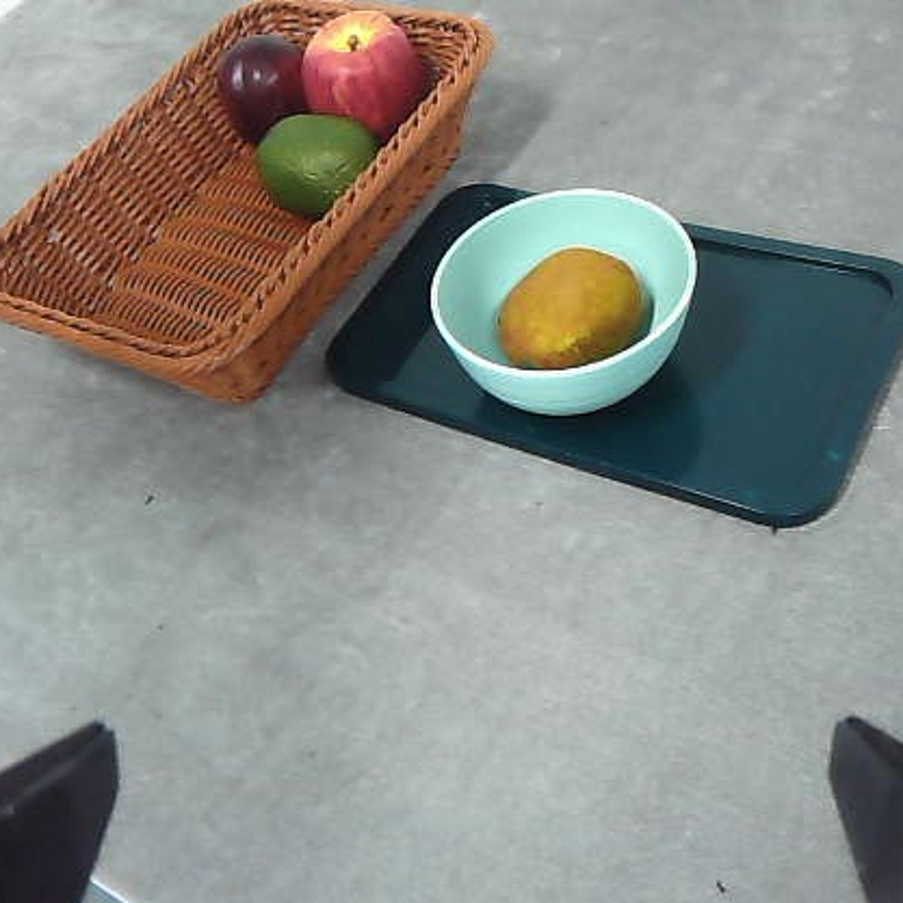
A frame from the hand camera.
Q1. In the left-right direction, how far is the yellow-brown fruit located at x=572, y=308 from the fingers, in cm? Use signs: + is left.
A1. -4.4

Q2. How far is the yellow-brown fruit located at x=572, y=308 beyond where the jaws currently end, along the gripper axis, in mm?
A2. 341

